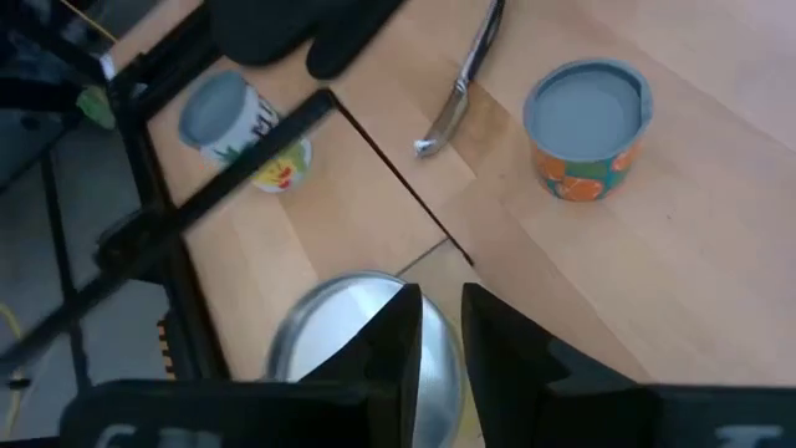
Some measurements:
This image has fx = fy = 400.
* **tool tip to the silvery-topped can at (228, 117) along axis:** 20cm
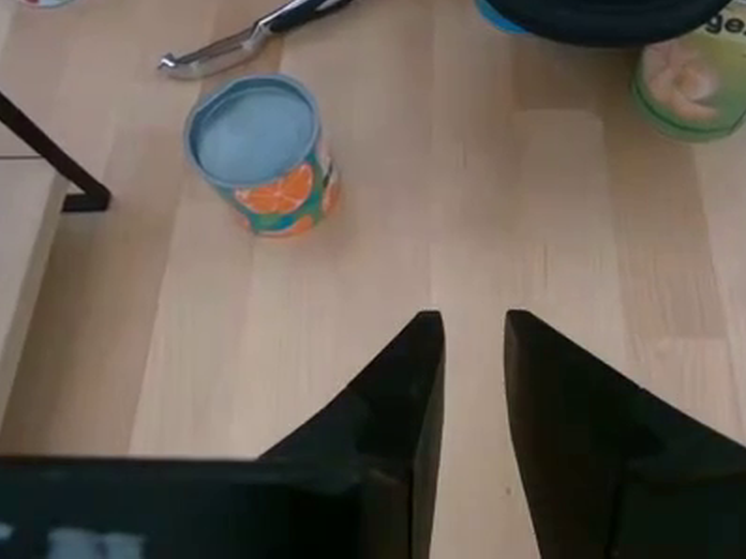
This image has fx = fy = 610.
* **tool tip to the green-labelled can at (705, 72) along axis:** 20cm
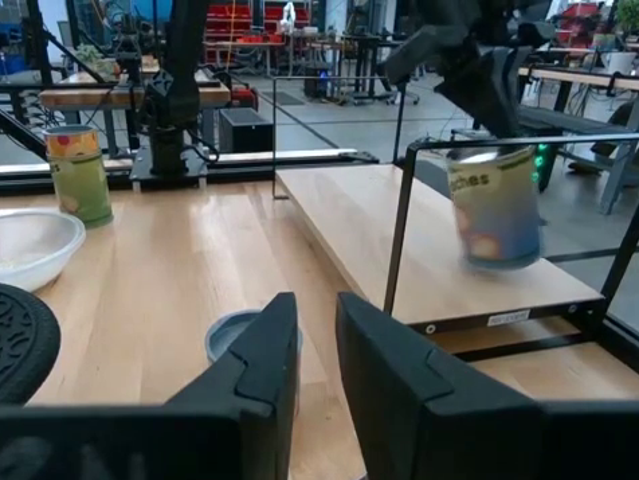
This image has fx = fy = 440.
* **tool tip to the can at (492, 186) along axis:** 25cm
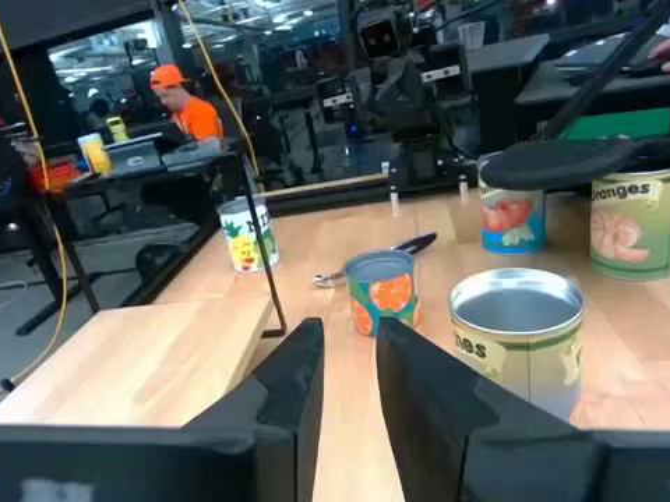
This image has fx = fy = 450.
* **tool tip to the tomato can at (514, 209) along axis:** 36cm
